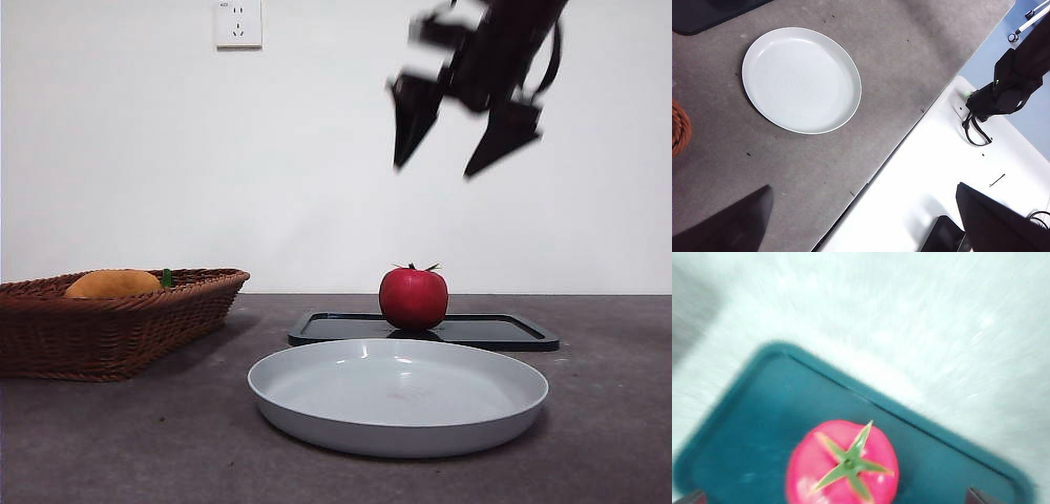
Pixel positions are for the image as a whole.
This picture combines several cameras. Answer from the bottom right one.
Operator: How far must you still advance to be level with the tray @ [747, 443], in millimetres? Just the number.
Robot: 167
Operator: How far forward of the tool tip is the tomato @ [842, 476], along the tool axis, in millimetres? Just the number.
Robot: 89
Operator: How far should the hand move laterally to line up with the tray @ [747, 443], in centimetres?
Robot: left 7.5
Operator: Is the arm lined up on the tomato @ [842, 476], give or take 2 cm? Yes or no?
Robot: no
